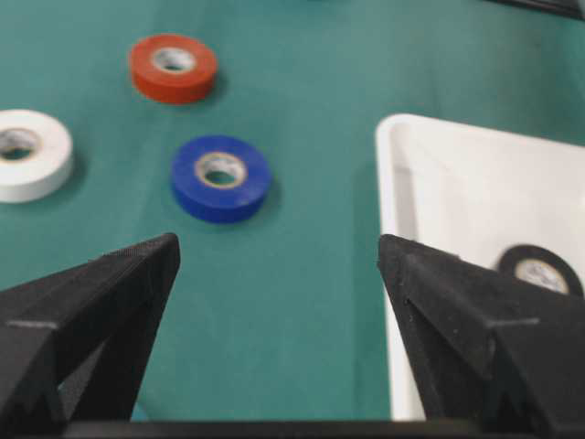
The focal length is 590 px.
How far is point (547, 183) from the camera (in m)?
0.514
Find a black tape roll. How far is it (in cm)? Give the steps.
Location: (533, 264)
Endpoints: (503, 253), (578, 280)
Span in pixels = √((578 − 503)² + (280 − 253)²) = 80 px
True span ≈ 5.7 cm
Depth = focal length × true span / span in pixels = 590 × 5.7 / 80 = 42.0 cm
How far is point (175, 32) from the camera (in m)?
0.566
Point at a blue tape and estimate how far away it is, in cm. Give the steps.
Location: (204, 198)
Endpoints: (172, 179), (270, 179)
Span in pixels = 270 − 172 = 98 px
True span ≈ 7.2 cm
Depth = focal length × true span / span in pixels = 590 × 7.2 / 98 = 43.3 cm
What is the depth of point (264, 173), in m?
0.448
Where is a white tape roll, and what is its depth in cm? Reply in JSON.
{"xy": [35, 141], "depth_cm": 43.0}
